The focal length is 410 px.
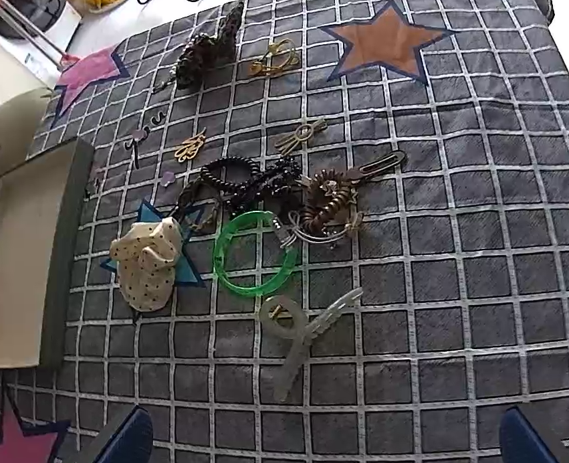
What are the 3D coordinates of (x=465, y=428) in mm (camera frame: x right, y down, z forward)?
(135, 145, 260)

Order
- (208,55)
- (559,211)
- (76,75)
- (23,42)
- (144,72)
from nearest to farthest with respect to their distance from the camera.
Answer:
(559,211), (208,55), (144,72), (76,75), (23,42)

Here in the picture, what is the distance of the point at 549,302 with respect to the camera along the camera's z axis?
0.27 meters

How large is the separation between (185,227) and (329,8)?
0.34 m

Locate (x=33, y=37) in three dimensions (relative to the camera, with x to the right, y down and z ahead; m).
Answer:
(-0.967, -0.777, 1.239)

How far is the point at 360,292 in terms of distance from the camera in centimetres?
31.1

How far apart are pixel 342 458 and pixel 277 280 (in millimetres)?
155

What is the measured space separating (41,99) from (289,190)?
29.01 inches

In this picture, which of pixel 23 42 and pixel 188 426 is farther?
pixel 23 42

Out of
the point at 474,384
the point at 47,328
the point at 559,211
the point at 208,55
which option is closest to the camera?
the point at 474,384

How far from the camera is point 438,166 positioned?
0.35 metres

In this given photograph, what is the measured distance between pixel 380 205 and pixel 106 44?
6.340 ft

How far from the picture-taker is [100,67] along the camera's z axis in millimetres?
612

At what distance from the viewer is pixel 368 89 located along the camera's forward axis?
1.339 feet

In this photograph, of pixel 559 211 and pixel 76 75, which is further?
pixel 76 75

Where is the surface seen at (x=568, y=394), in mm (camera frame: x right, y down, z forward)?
(217, 118, 241)

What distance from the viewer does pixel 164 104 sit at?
19.74 inches

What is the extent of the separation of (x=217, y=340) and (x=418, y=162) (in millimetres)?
241

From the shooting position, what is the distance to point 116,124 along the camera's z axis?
523 mm

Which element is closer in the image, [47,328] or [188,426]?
[188,426]

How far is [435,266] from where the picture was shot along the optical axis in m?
0.32

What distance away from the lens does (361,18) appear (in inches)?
18.09

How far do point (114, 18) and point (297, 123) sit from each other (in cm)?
200.9
